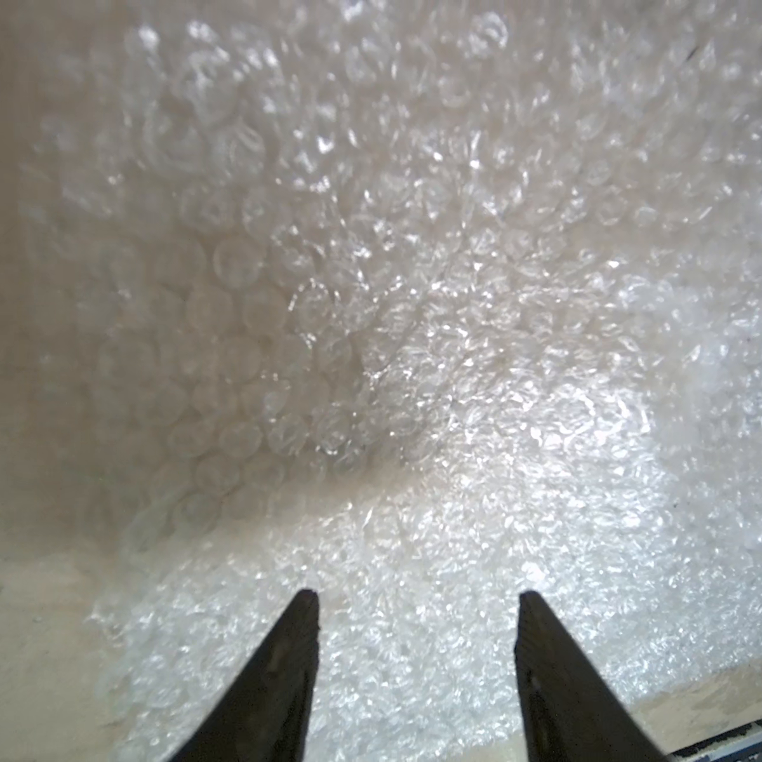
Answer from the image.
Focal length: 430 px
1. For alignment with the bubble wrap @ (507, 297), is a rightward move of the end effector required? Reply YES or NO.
YES
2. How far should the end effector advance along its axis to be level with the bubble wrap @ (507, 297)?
5.2 cm
